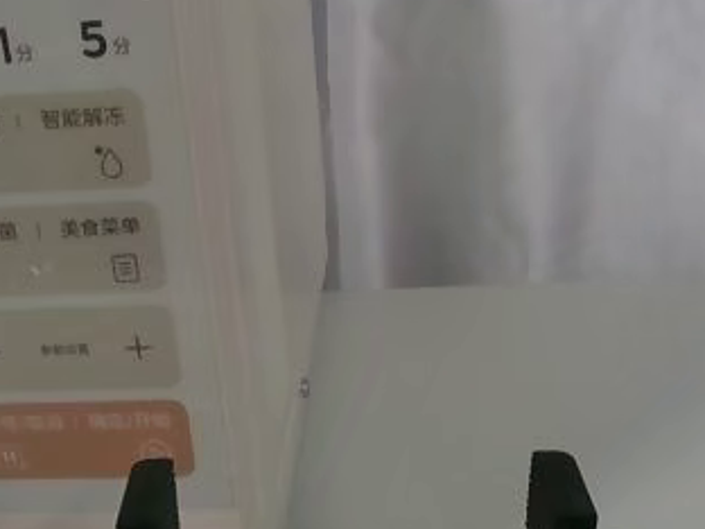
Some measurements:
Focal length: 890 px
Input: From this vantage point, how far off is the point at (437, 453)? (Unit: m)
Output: About 0.371 meters from the camera.
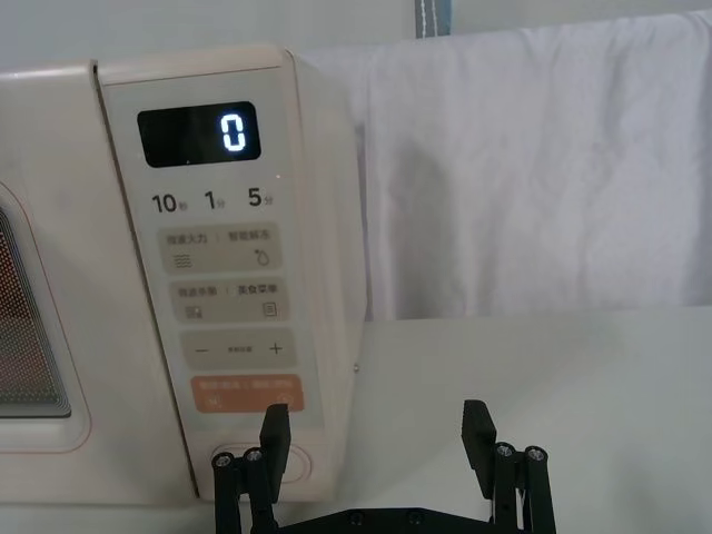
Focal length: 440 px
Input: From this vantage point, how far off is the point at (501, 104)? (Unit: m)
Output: About 0.494 meters from the camera.
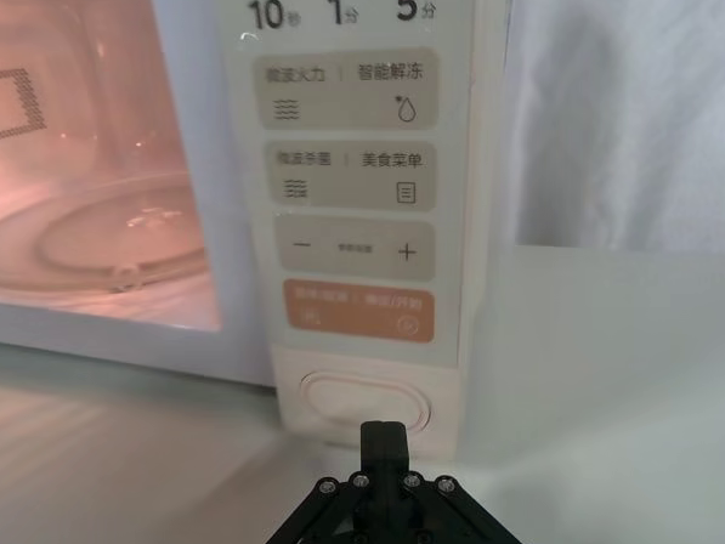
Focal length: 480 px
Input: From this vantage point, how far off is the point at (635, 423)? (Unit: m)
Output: About 0.246 meters from the camera.
